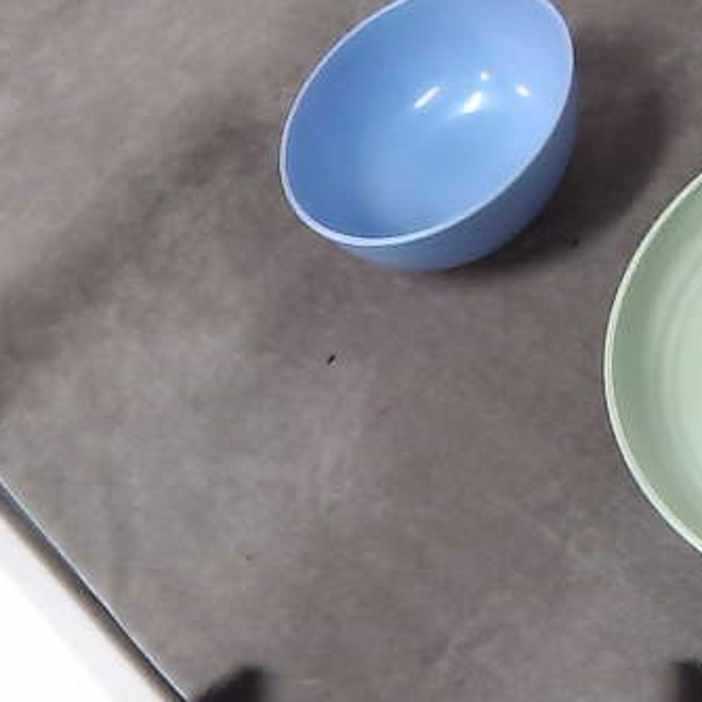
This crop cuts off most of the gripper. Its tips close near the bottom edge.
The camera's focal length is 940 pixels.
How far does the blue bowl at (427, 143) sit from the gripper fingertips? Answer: About 378 millimetres
